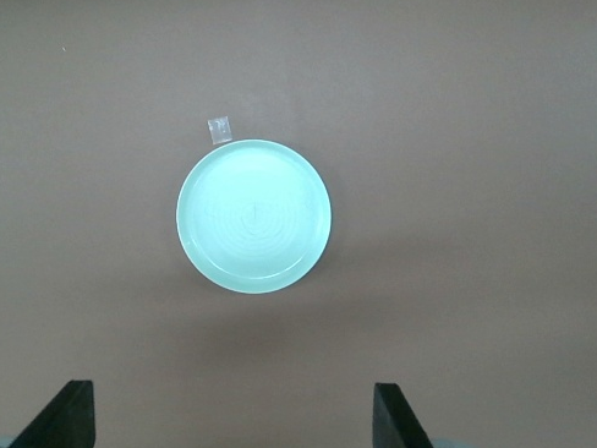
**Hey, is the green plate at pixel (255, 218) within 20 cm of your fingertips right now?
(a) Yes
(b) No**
b

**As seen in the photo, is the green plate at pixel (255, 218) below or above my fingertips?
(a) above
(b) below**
a

